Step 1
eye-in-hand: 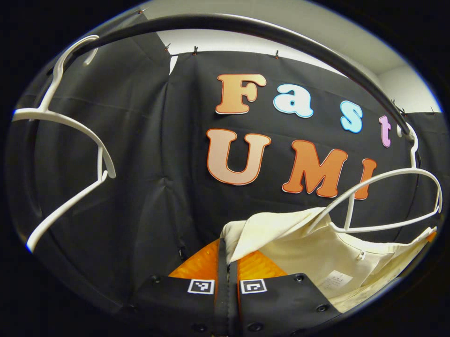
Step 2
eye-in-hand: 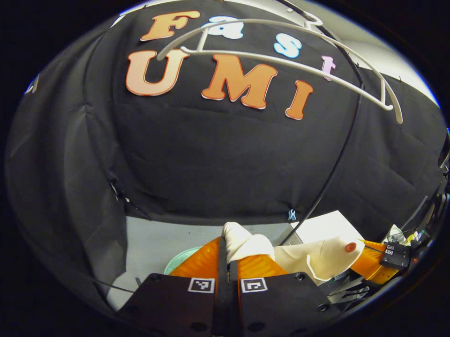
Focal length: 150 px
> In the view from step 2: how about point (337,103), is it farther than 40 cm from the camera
Yes.
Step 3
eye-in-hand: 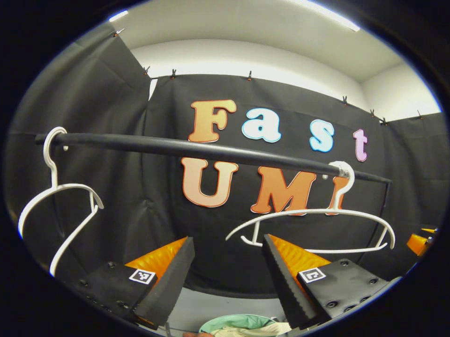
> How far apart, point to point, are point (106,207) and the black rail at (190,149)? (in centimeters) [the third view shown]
Around 79.5 cm.
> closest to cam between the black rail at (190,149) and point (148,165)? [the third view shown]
The black rail at (190,149).
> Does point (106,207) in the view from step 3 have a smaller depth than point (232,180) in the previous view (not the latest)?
Yes.
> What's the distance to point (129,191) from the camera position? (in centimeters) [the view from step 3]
Around 79.4 cm.
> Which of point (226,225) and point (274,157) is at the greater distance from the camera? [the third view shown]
Point (226,225).
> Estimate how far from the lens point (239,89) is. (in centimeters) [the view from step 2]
Around 70.7 cm.
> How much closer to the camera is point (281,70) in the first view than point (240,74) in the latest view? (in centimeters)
19.1 cm.
